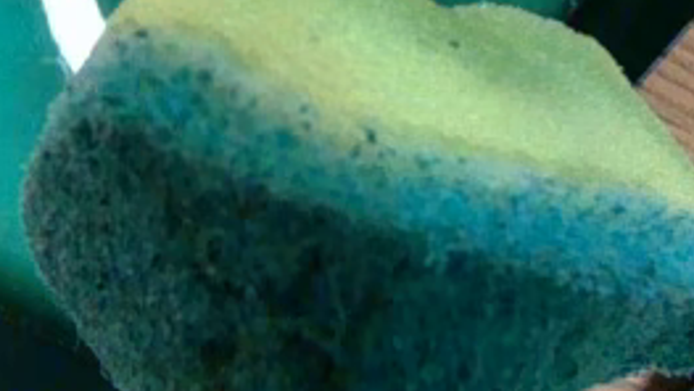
ok so the spot at 275,328 and the spot at 9,62, which one is further away from the camera in this shot
the spot at 9,62

Report the depth value at the spot at 11,14.
7.8 inches

The spot at 11,14 is how far from the spot at 666,19?
5.7 inches

Does the spot at 22,373 fall at a range of less than 4 inches from the camera?
no

Checking: how far is the yellow-and-green scouring sponge at 362,278 from my camera right now?
2.3 inches

Estimate depth: the spot at 3,38.
7.9 inches

For the spot at 666,19 and the spot at 207,389, how much farther from the camera is the first?
4.4 inches

